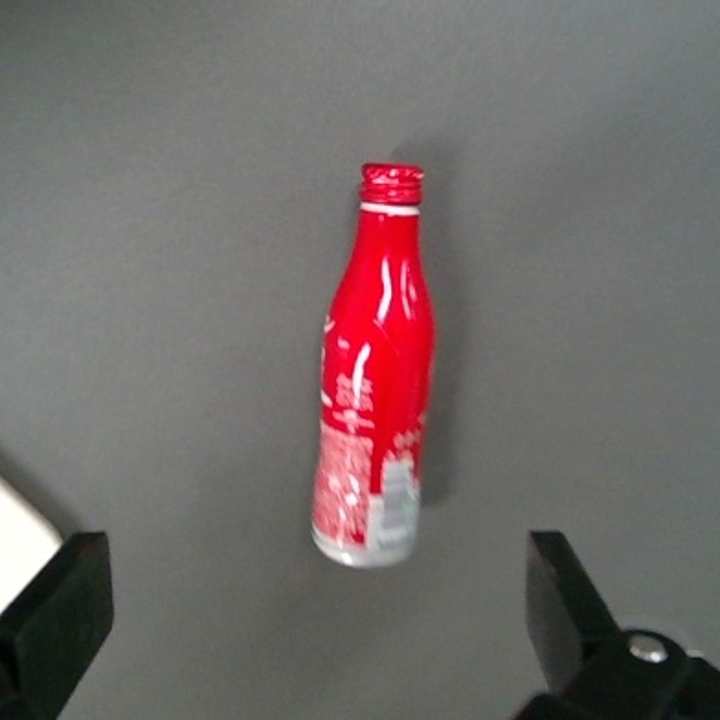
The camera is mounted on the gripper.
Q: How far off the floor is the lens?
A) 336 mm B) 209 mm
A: A)
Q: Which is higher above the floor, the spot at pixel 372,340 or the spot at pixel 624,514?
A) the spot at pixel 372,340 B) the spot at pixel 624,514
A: A)
